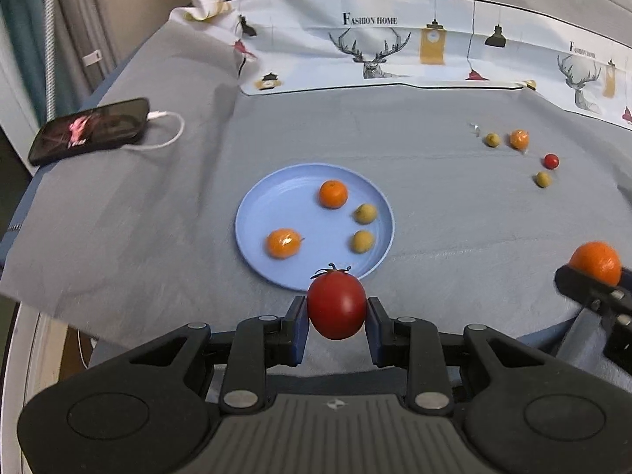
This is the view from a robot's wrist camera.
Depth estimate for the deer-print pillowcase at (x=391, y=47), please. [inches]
26.7 in

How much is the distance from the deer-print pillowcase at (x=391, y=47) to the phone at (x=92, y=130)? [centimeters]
64.7 cm

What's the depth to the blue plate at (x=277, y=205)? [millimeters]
434 mm

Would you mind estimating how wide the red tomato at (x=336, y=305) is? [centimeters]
2.6 cm

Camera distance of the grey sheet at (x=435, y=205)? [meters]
0.463 m

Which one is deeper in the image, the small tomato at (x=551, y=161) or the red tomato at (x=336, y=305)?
The small tomato

